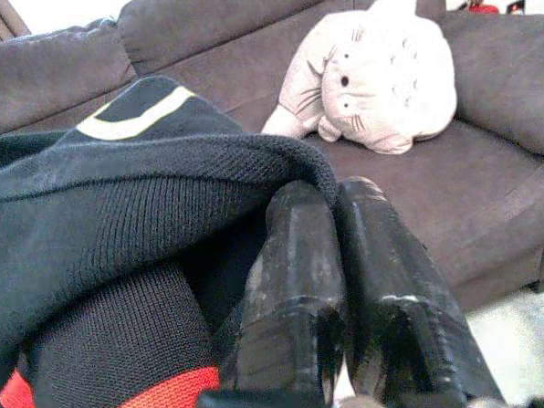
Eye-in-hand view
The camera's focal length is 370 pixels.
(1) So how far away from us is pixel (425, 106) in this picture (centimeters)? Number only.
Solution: 72.3
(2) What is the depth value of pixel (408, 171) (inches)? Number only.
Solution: 28.0
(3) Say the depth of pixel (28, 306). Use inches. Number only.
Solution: 3.5
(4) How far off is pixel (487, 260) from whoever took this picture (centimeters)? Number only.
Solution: 68.2
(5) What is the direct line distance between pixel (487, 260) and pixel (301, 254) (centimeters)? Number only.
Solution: 74.3
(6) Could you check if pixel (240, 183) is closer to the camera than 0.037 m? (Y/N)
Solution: N
